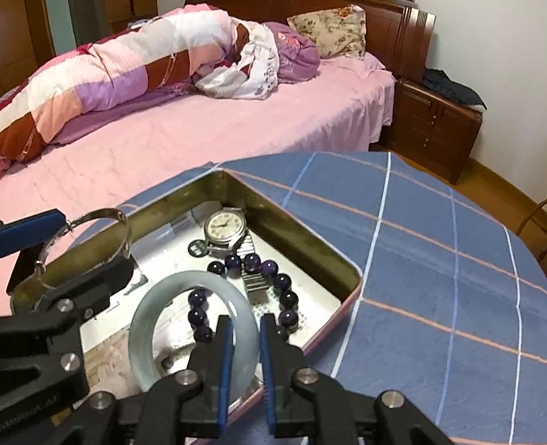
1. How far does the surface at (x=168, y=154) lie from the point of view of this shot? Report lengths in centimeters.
59.2 cm
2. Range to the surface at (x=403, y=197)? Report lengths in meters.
0.285 m
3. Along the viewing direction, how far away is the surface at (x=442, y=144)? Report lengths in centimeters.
134.7 cm
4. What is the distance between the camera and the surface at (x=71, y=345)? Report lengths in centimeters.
7.1 cm
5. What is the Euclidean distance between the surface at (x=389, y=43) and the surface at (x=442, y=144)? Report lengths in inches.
25.8 in
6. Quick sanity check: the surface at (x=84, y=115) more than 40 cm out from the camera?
Yep
